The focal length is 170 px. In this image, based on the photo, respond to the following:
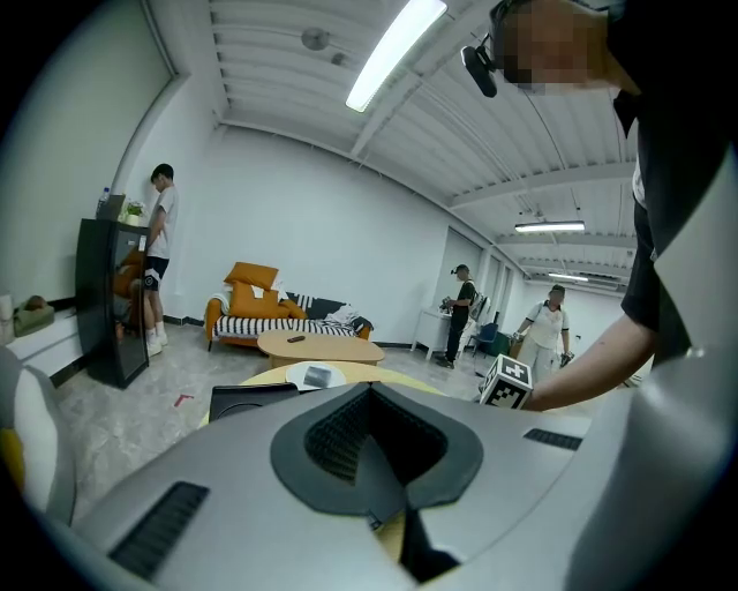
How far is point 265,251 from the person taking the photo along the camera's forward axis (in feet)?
6.488

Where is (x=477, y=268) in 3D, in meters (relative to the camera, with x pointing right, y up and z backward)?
(2.683, 0.727, -3.816)

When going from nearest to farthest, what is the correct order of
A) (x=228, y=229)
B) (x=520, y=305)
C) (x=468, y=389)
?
(x=228, y=229) < (x=468, y=389) < (x=520, y=305)

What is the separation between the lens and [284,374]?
39.8 cm

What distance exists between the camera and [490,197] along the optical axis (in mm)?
2097

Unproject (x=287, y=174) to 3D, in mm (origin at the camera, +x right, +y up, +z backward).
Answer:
(-1054, 1626, -1901)

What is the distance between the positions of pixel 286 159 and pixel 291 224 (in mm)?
927

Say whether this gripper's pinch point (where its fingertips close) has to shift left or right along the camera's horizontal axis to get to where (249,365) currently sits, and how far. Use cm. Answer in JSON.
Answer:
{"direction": "left", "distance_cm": 111.9}

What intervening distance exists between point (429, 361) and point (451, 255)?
7.019ft

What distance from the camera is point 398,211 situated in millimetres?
2640

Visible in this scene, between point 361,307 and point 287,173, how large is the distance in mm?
2161

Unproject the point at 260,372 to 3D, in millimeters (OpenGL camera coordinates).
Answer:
(-975, -672, -1367)

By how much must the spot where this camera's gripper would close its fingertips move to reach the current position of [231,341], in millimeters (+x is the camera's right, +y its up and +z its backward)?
(-1311, -357, -1284)

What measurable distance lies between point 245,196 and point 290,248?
0.905 m

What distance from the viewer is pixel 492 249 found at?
385.2 centimetres

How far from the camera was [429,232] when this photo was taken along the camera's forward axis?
2.957 meters

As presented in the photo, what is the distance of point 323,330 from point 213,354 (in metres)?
1.157

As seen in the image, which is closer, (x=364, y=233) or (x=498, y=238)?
(x=364, y=233)

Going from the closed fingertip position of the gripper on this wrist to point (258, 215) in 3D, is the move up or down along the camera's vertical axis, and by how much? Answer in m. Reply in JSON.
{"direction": "up", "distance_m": 1.094}

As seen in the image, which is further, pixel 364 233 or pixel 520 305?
pixel 520 305

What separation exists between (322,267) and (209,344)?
1616 millimetres

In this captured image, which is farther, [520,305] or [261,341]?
[520,305]

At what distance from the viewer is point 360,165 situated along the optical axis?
2.187 metres

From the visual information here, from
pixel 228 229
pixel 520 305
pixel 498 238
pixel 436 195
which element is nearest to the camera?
pixel 228 229

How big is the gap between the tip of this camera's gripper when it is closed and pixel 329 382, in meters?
0.348

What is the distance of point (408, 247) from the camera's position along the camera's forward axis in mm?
2826

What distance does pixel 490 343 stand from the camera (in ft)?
12.039
